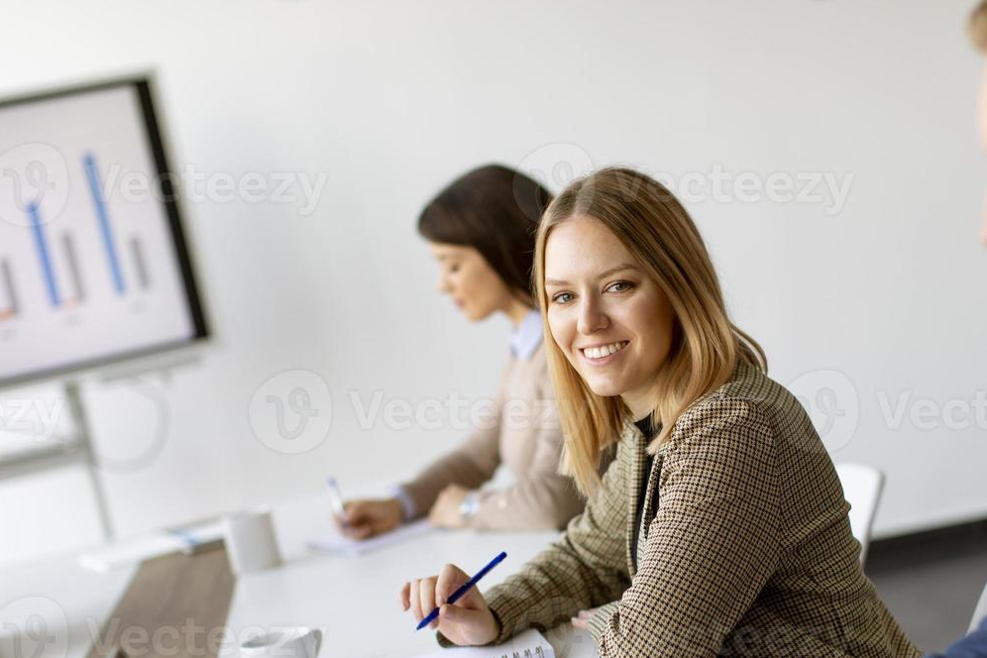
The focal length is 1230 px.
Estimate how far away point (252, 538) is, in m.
2.305
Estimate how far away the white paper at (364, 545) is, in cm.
242.4
